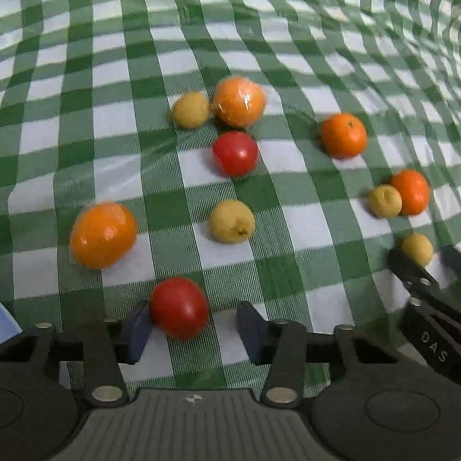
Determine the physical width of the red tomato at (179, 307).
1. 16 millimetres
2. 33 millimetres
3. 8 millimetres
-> 2.
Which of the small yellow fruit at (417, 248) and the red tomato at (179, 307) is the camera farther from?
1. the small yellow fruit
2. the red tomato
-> 1.
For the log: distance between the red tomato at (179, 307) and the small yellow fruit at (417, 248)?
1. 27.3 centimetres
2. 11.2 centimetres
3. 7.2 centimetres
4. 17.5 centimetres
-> 4.
